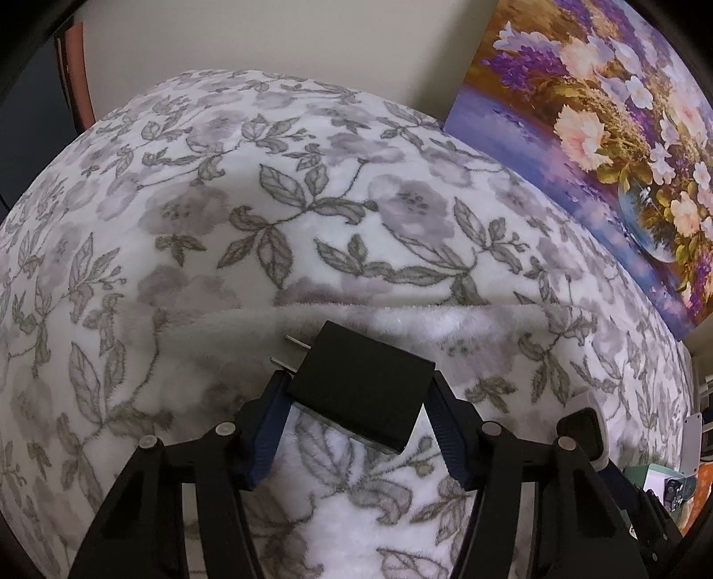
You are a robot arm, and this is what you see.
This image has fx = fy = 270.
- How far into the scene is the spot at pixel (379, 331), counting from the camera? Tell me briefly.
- I'd say 134 mm.
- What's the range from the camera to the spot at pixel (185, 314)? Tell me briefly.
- Depth: 119 mm.
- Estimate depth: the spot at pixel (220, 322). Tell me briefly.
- It's about 120 mm away.
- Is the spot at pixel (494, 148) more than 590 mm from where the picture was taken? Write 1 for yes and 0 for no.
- 0
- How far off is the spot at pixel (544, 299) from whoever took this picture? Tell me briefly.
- Its depth is about 179 mm.
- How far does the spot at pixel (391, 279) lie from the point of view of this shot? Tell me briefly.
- The spot at pixel (391, 279) sits about 160 mm away.
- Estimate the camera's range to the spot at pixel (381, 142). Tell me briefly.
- Roughly 226 mm.
